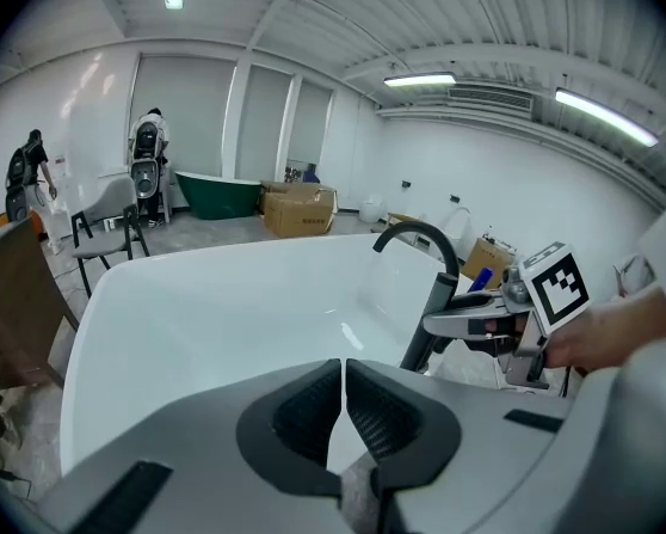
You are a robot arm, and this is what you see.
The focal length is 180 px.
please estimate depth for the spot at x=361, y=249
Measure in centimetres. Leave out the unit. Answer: 114.3
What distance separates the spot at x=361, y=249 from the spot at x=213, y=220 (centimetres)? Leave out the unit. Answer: 240.5
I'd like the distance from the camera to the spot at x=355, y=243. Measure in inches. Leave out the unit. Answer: 43.2
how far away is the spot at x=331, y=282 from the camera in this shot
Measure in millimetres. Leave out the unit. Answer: 1055
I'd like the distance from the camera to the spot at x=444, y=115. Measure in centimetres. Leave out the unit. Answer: 234.9
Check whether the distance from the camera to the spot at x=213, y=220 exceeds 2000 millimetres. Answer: yes
